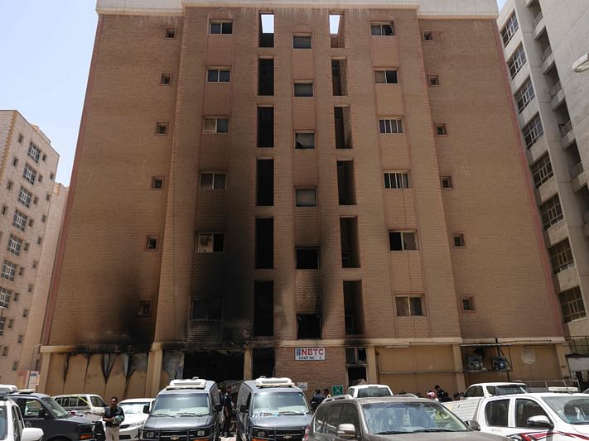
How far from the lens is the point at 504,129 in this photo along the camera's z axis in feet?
106

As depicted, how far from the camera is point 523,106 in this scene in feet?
146

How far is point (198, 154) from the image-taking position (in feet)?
99.3

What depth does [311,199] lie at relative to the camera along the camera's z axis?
29.9 meters

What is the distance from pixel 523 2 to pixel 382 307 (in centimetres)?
3564

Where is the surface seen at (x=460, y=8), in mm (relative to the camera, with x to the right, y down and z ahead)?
(12618, -16145, 35888)

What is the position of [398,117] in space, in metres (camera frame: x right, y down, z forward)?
(6.96, -6.90, 31.78)

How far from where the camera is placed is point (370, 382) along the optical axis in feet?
82.5

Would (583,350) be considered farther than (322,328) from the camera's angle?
Yes

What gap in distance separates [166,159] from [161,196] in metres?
2.66

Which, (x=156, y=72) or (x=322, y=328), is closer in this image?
(x=322, y=328)

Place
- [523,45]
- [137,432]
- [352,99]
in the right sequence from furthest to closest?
[523,45], [352,99], [137,432]

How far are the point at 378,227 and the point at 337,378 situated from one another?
356 inches

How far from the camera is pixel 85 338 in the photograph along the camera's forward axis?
88.6 ft

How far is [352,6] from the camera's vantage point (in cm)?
3454

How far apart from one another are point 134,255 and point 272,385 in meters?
16.0

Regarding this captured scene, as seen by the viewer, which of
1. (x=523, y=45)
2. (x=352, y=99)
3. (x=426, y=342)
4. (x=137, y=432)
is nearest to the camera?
(x=137, y=432)

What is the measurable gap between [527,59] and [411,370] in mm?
32310

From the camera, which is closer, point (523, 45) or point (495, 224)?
point (495, 224)

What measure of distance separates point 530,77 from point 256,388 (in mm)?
40014

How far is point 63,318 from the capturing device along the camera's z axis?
27485 mm

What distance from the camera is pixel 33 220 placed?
202 ft

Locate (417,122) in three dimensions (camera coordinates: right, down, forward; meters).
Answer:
(8.15, -6.55, 31.38)
